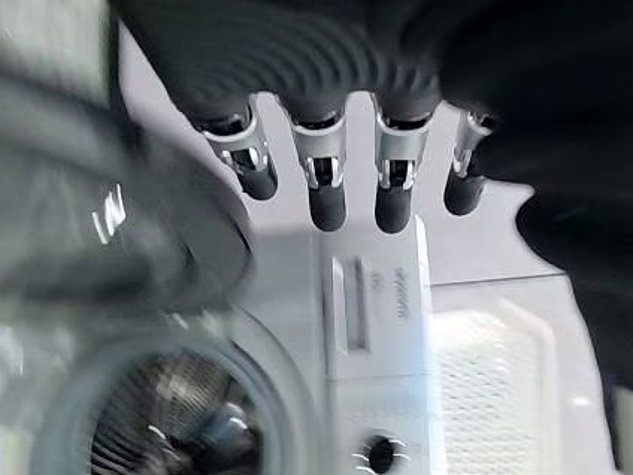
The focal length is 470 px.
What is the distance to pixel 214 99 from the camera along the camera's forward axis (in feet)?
0.32

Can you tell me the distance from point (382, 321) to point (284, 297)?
0.12 metres

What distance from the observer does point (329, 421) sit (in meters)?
0.53

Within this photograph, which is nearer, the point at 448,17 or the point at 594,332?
the point at 448,17

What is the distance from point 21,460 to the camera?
573 millimetres

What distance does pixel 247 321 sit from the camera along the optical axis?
558 mm

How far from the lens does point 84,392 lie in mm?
580

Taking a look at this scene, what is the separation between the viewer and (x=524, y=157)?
2.85 inches

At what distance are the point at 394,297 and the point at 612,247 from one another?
17.97 inches

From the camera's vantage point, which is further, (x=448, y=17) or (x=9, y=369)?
(x=9, y=369)

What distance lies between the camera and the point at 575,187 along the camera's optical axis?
0.07 meters

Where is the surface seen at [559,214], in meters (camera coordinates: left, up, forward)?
(-0.045, 0.004, 0.083)

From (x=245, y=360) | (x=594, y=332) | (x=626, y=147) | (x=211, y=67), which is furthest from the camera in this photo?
(x=245, y=360)

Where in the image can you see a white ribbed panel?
(488, 435)

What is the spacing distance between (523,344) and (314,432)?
0.893 feet

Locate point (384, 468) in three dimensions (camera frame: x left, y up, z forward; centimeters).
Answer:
(-7.7, -26.4, 50.6)

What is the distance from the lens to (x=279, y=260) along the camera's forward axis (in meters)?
0.56
